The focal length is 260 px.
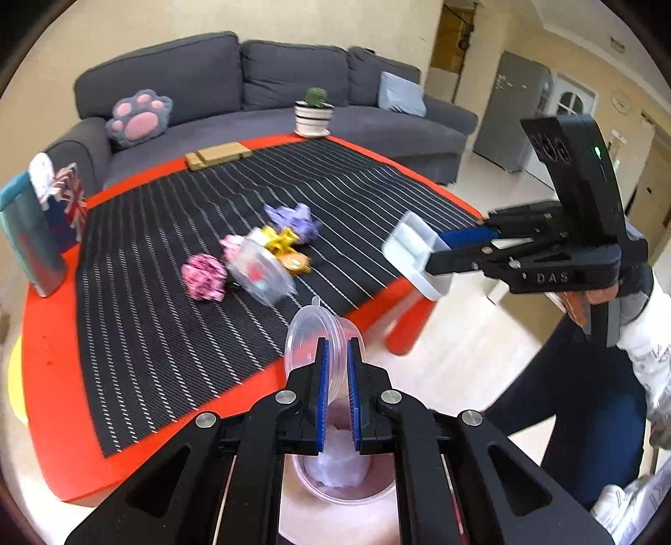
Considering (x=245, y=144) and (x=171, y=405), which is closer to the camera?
(x=171, y=405)

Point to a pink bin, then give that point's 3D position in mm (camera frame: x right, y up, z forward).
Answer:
(346,482), at (18, -439, 446)

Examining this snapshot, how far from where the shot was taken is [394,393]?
79 mm

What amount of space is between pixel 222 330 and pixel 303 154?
42.5 cm

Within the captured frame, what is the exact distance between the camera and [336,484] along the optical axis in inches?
17.48

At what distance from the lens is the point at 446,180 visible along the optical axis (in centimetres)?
165.7

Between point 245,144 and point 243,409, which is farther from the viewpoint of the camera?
point 245,144

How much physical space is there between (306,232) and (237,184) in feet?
0.648

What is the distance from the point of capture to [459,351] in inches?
30.32

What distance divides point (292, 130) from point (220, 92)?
541 millimetres

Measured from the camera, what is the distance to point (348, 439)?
20.27 inches

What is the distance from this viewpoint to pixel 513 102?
210.2 centimetres

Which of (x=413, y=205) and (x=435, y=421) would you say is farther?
(x=413, y=205)

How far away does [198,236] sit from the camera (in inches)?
10.65

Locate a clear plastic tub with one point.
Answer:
(313, 336)

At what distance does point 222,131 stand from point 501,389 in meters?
1.289

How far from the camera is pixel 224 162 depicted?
428 millimetres

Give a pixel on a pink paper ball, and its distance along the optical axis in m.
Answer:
(206, 277), 0.202 m

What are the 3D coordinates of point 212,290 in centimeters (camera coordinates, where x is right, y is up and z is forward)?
(-11.2, -0.6, 21.0)

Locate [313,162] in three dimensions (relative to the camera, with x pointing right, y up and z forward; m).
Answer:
(-0.049, 0.235, 0.460)
